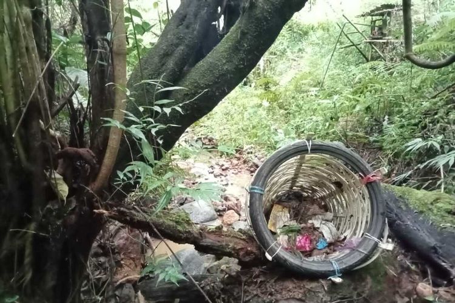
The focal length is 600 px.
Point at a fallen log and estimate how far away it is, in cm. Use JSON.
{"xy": [190, 233], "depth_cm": 246.7}
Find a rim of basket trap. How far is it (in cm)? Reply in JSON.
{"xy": [322, 264], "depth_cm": 256.4}
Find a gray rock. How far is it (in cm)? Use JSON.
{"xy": [199, 211], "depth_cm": 385.1}
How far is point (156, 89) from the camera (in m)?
2.467
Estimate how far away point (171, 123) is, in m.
2.522
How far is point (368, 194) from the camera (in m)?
2.675
